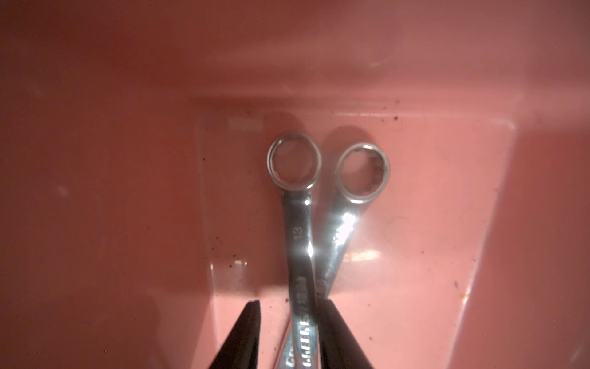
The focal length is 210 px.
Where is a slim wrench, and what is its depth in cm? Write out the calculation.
Location: (349, 205)
Endpoints: (315, 261), (376, 146)
Apparent size = sqrt((376 - 315)^2 + (261 - 146)^2) = 130 px
True size: about 5.7 cm
Distance = focal length * true size / apparent size = 210 * 5.7 / 130 = 9.2 cm
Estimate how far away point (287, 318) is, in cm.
11.0
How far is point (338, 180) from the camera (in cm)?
9.0
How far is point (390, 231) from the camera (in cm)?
9.7
